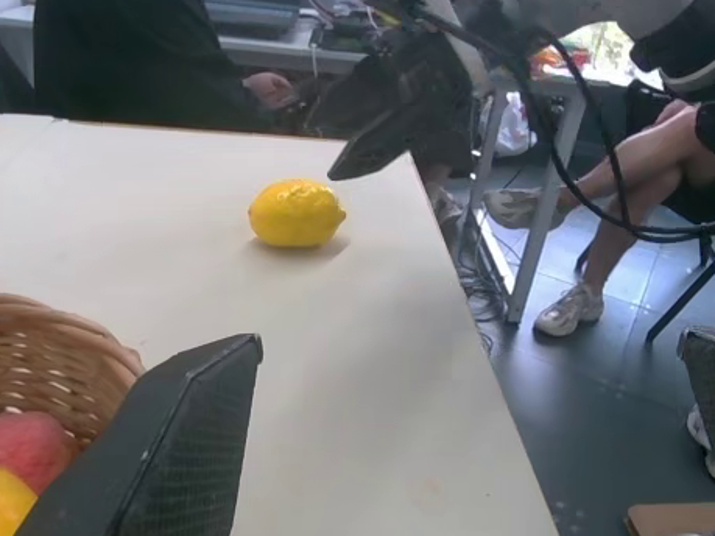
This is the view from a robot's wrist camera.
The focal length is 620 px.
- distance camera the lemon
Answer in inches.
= 18.4
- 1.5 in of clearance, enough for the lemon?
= no
